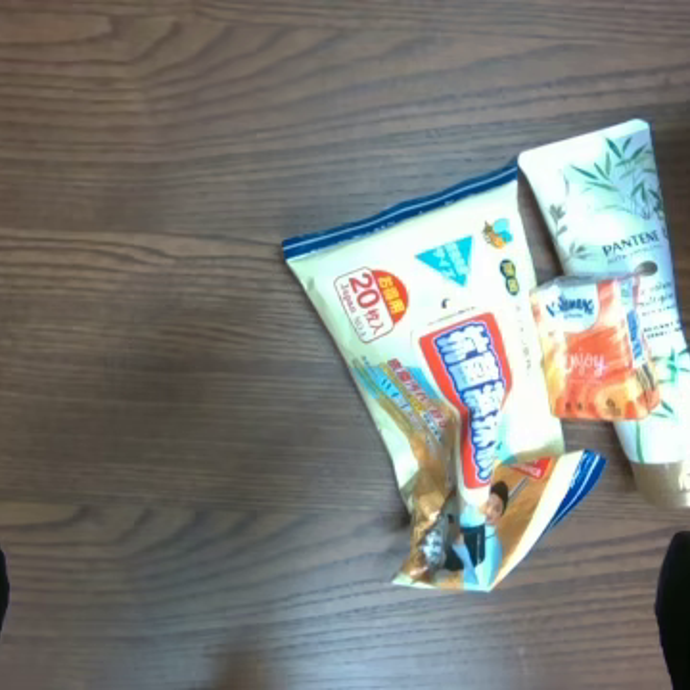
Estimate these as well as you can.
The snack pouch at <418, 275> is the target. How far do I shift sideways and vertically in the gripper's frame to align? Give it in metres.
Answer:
right: 0.052 m / down: 0.039 m
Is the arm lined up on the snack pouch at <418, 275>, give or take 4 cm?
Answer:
nope
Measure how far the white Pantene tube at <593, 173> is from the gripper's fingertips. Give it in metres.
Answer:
0.319 m
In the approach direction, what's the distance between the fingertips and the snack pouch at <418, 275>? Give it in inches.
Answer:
9.5 in
